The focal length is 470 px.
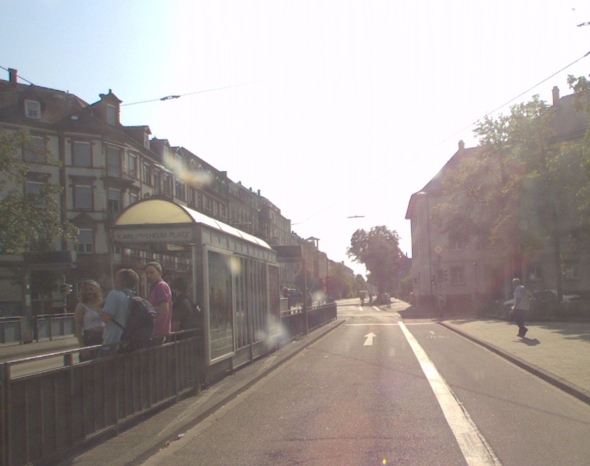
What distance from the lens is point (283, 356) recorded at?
11.5 meters

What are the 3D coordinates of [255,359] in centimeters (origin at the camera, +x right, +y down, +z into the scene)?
(-78, 270, 1038)

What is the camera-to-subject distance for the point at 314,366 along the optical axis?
10.1 meters

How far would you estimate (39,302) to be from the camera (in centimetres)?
4240

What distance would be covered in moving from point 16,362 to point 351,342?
931 centimetres

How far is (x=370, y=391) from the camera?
710 centimetres

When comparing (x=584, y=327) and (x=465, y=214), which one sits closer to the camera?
(x=584, y=327)

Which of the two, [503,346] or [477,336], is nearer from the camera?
[503,346]

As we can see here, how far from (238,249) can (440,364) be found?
4751 mm

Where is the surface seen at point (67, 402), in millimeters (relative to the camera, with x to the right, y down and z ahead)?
(-1943, 1501, 4591)

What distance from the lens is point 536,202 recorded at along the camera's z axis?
20752mm

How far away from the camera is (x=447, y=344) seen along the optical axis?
13169mm

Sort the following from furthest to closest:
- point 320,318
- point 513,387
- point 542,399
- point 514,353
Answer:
point 320,318, point 514,353, point 513,387, point 542,399

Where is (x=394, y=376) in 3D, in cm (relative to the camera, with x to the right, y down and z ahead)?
(183, 257, 826)

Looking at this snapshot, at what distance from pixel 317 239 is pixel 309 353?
10192 mm

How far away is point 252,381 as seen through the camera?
328 inches

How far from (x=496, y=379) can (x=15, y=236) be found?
27676 millimetres

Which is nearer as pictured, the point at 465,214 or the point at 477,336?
the point at 477,336

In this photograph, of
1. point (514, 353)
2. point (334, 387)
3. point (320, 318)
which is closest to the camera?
point (334, 387)

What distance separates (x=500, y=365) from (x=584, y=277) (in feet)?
99.2

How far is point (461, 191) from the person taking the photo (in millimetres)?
33660

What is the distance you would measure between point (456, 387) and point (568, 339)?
6433 mm

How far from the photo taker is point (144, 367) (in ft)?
19.3
